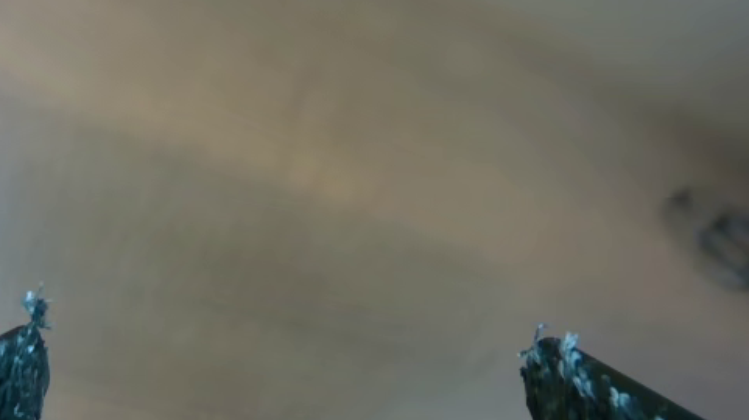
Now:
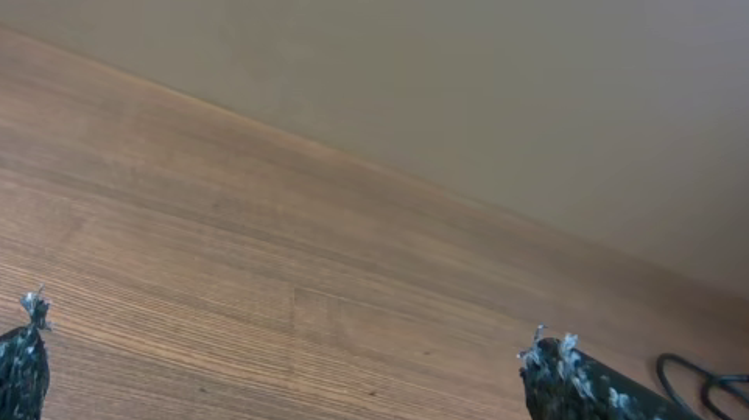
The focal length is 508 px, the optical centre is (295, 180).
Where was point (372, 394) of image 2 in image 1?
[390, 176]
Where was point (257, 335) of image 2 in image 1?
[262, 97]
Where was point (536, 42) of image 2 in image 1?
out of view
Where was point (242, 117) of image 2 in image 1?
out of view
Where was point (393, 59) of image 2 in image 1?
out of view
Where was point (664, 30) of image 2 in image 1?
out of view
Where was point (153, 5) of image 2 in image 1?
out of view
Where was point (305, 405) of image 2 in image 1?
[313, 177]
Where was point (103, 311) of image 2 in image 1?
[71, 45]
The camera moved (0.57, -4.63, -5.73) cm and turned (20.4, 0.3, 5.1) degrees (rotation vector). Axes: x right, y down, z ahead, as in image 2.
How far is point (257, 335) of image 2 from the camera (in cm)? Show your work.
Match in image 1: (262, 97)
Lens distortion: small
Corrected for the turn = (262, 97) rotated by (-20.4, -0.3, -5.1) degrees = (260, 283)
Parallax in y = 283 - 335 = -52 px
Pixels from centre = 283 - 180 = 103 px
Depth = (focal length * move down - pixels from centre * move ahead) / parallax = (508 * (-4.63) - 103 * (-5.73)) / (-52) = (-2352.04 - (-590.19)) / (-52) = -1761.85 / (-52) = 33.9 cm
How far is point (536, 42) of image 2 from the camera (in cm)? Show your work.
Match in image 1: out of view, so can't triangulate
Depth ~ 58.1 cm
